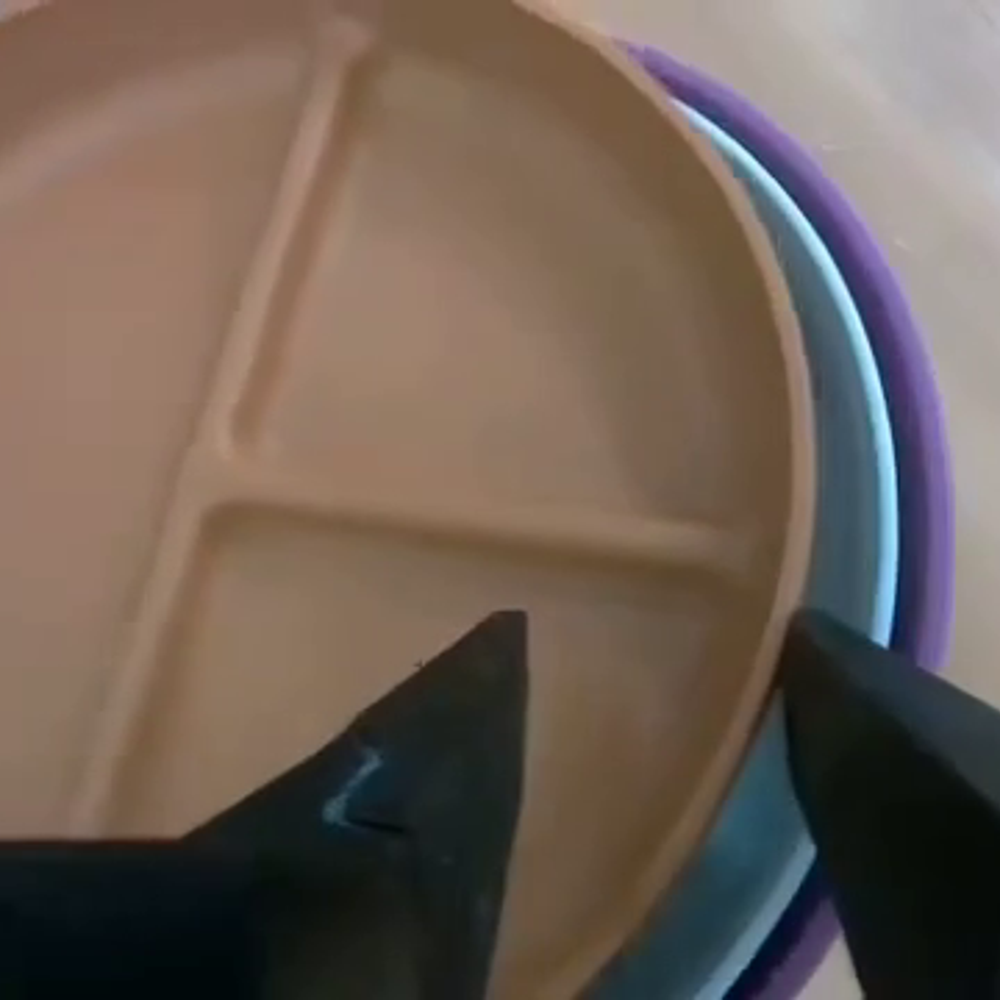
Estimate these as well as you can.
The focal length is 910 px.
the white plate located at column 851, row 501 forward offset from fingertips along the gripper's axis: 3 cm
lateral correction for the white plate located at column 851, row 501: right
